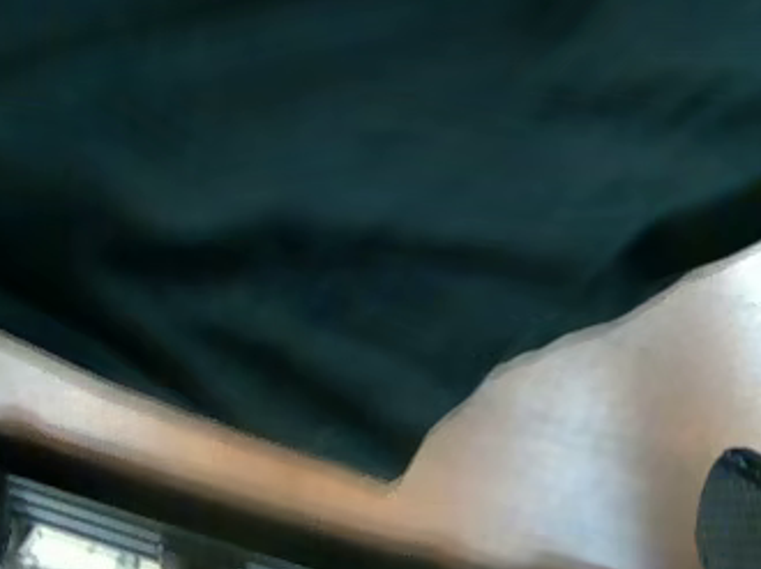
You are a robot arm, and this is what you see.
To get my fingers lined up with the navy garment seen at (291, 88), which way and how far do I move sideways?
Left: 1.5 centimetres.
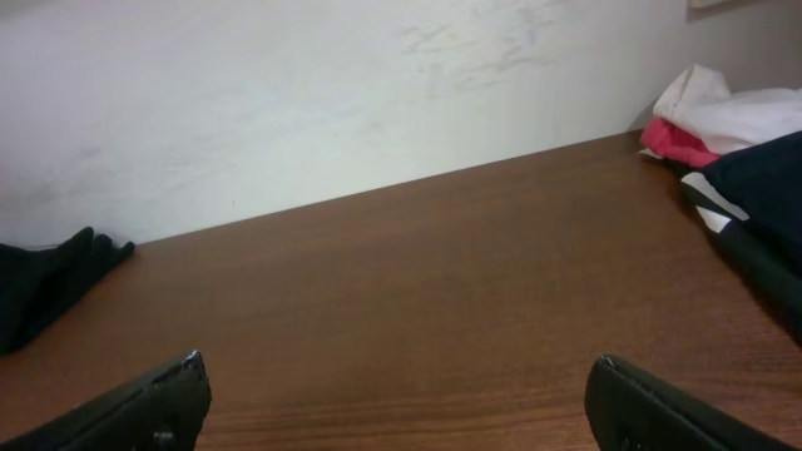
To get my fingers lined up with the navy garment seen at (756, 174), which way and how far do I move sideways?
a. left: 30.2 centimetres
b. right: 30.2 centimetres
b.
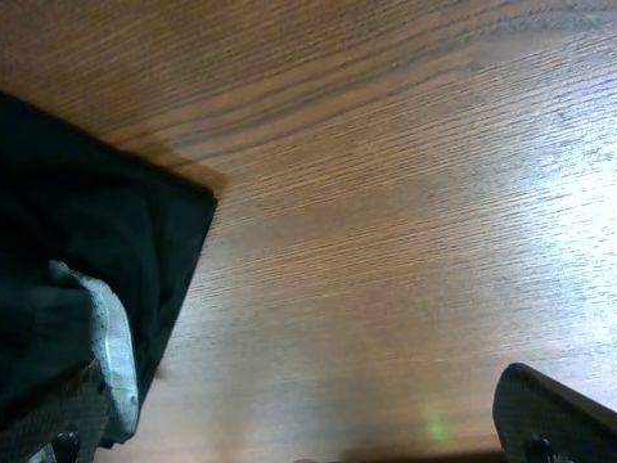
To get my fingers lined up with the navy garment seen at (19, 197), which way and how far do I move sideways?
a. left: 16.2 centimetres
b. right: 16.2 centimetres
a.
